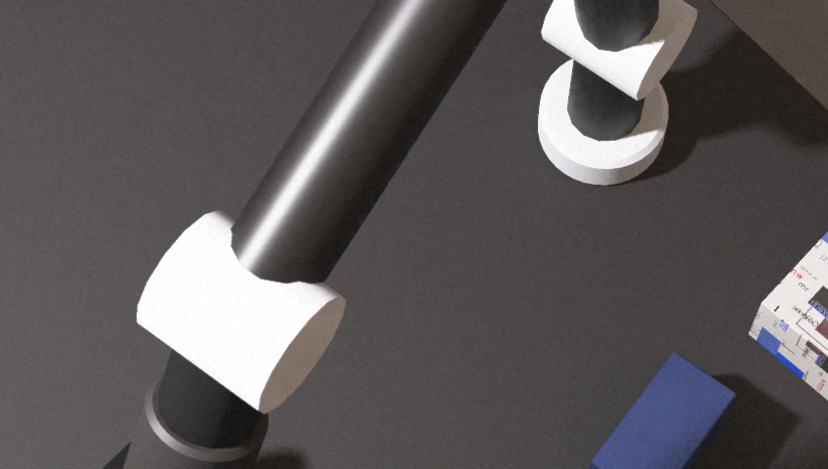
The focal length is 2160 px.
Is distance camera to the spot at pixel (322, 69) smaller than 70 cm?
Nope.
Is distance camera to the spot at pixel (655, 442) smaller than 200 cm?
Yep.
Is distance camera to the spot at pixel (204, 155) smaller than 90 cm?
Nope.
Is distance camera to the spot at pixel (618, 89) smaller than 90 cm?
Nope.
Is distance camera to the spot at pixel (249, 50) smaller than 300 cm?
Yep.
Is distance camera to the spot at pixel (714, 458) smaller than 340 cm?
Yep.
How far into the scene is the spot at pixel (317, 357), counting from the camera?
100 cm.
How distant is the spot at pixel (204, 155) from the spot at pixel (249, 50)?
8 cm.
